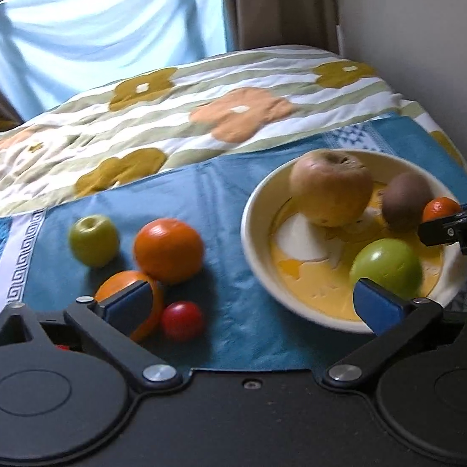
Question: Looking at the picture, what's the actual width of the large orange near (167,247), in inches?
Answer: About 2.4 inches.

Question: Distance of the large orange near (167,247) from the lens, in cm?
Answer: Depth: 24.2 centimetres.

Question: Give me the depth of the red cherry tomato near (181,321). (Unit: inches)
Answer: Maybe 8.6 inches.

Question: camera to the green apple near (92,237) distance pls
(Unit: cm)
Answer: I'd say 26.4 centimetres.

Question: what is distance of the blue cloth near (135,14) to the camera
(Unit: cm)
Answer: Close to 120.1 centimetres.

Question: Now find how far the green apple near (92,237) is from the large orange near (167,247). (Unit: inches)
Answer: The distance is about 3.3 inches.

